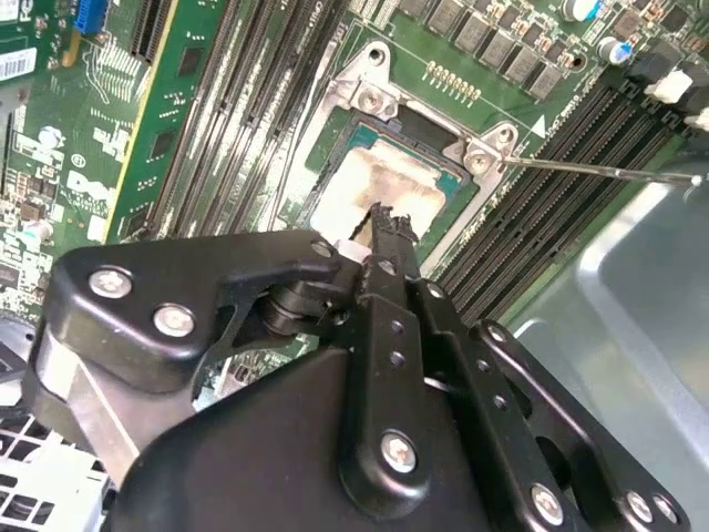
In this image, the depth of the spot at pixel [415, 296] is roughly 12 cm.
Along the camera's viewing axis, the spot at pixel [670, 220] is 16 cm out.
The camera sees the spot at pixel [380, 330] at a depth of 9 cm.
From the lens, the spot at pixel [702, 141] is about 16 cm away.
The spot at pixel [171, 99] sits 14 cm from the camera.
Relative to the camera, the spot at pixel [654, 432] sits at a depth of 14 cm.
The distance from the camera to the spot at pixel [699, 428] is 13 cm.
